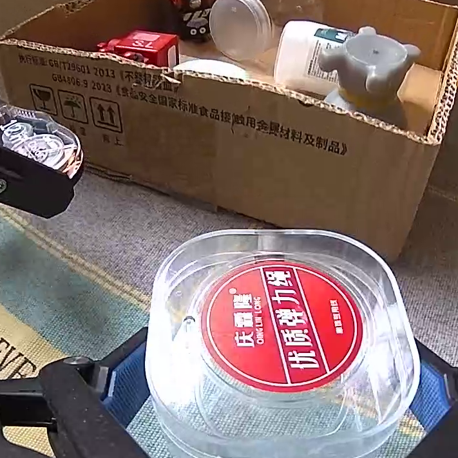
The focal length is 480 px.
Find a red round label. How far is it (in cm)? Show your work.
Location: (281, 325)
Edges: (201, 326), (362, 326)
Size in the image = 362 − 201 = 161 px
Physical size ≈ 4.0 cm
Depth = focal length × physical size ÷ size in the image = 480 × 4.0 ÷ 161 = 11.9 cm
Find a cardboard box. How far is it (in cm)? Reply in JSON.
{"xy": [263, 151], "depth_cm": 21.9}
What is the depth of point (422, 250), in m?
0.253
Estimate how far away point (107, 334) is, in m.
0.201
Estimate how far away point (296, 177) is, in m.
0.222
